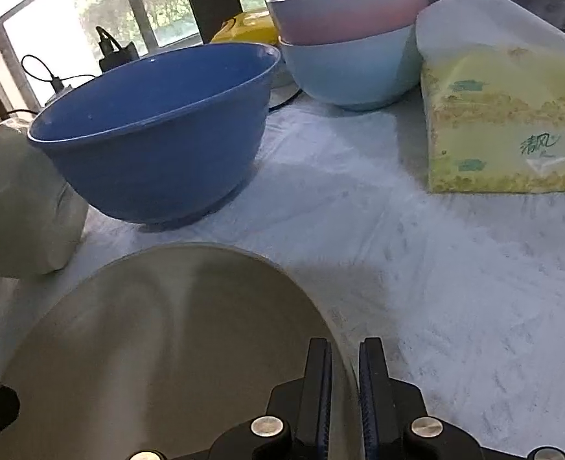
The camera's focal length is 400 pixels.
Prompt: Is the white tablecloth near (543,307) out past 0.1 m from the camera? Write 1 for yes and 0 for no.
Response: 1

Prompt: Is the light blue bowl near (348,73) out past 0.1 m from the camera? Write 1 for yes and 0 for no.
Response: 1

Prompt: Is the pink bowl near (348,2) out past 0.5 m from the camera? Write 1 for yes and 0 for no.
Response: 0

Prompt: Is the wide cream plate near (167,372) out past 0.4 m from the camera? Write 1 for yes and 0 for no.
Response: 0

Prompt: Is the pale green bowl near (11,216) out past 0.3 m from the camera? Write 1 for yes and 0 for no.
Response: 0

